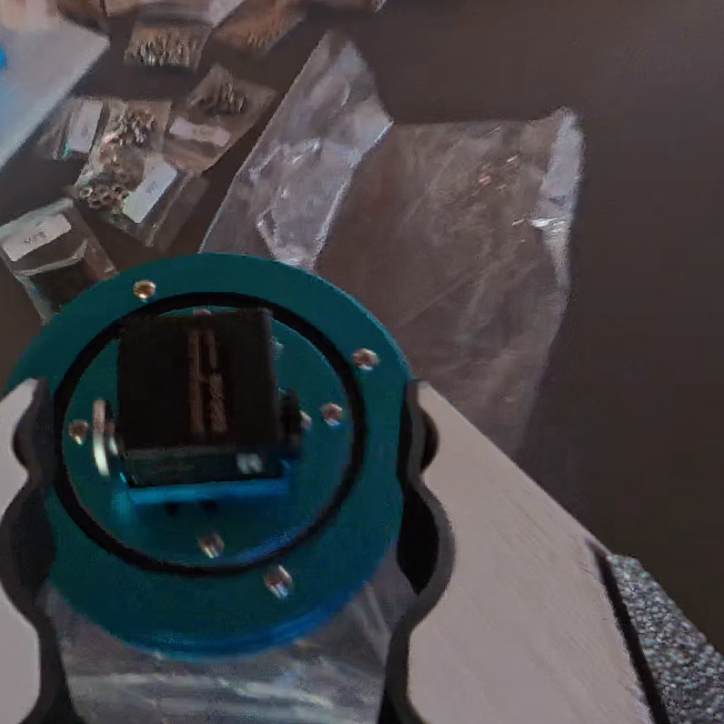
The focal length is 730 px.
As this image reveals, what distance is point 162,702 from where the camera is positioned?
0.23 metres

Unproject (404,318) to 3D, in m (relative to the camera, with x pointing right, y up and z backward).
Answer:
(0.014, 0.016, -0.318)

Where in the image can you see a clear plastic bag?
(433, 206)

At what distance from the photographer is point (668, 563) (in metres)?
0.28

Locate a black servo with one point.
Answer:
(196, 385)

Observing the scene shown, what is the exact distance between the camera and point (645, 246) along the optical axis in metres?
0.35

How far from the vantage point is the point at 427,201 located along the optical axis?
352mm

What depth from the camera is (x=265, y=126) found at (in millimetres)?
366

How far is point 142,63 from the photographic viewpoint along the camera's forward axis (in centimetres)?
38.0

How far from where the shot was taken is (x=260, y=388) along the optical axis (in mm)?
180

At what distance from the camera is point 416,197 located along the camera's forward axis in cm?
35.2
